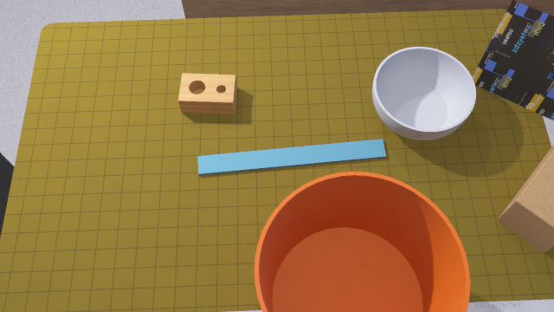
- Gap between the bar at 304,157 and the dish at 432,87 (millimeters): 16
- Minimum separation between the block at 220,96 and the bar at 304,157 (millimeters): 56
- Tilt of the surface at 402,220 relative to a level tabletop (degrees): 85
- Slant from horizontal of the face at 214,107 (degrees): 90
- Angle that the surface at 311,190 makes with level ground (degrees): 85
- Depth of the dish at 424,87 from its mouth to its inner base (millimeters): 46
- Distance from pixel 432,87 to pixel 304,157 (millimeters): 193
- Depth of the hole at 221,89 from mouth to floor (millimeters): 15
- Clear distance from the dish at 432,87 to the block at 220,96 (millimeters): 167
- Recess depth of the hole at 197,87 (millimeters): 19
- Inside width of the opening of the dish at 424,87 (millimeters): 114
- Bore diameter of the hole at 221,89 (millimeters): 12
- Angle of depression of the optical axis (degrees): 63
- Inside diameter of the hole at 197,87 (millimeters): 21
